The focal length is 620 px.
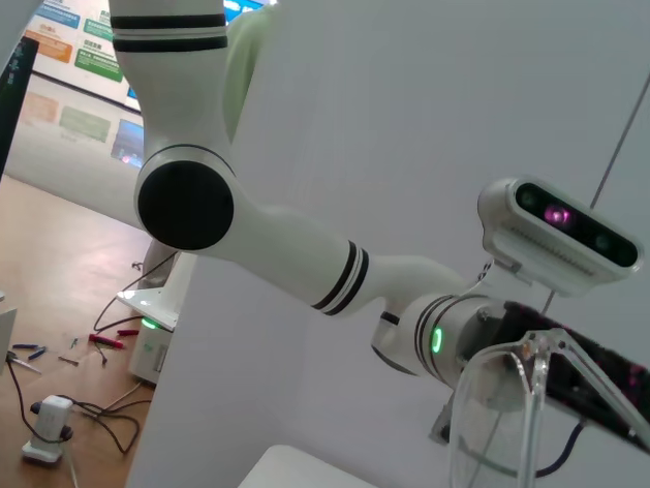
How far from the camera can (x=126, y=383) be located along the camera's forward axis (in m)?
1.763

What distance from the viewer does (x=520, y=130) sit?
547mm

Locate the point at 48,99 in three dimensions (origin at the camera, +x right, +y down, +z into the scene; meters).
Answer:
(-1.513, -0.788, 3.471)

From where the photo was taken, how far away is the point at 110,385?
1.723 metres

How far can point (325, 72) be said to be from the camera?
557 mm

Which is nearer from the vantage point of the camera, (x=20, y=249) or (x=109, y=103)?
(x=20, y=249)

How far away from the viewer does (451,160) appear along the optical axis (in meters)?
0.559

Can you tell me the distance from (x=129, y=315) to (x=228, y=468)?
143.9cm

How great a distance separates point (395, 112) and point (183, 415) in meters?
0.401

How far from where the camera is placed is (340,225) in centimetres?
58.8

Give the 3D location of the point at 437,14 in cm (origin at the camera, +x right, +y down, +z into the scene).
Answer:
(9.6, -19.5, 53.5)

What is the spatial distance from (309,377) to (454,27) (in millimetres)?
374

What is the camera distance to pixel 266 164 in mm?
582

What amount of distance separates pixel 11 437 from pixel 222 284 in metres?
1.061

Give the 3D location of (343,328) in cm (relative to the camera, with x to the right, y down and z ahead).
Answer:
(1.9, 8.7, 64.3)

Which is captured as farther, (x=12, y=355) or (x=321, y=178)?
(x=12, y=355)

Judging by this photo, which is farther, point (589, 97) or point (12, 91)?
point (12, 91)

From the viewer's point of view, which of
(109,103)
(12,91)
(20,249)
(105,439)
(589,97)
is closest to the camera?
(589,97)

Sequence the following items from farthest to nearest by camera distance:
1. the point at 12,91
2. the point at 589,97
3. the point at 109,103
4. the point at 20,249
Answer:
the point at 109,103
the point at 20,249
the point at 12,91
the point at 589,97

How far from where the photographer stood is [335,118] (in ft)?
1.852

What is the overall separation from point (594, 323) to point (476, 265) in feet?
0.423

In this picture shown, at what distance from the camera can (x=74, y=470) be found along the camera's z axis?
4.611 feet

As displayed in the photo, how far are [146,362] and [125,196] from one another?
3.475 ft
